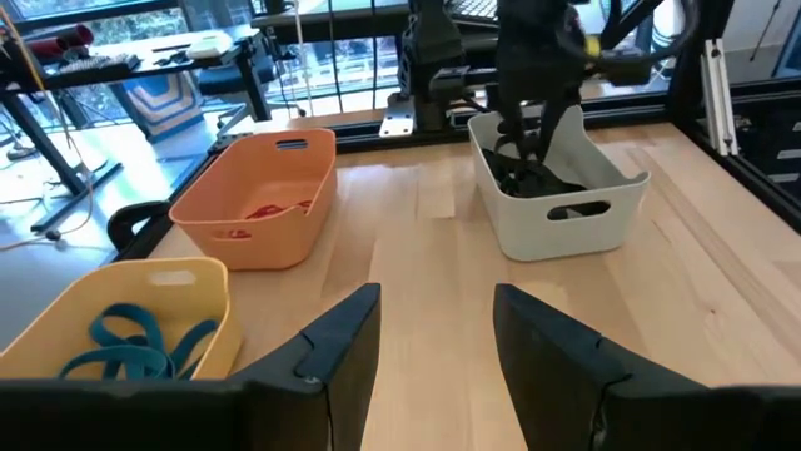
1. To protect a centred gripper from the orange basket at <270, 232>, on which side should a bumper pad go, right or left?
Left
2. If someone blew on the yellow basket at <177, 287> from the side facing away from the middle of the photo, which way would it drift in the image, left or right?
Right
3. If the orange basket at <270, 232> had to be moved to sit on the centre marker, should it go left or right?
Right
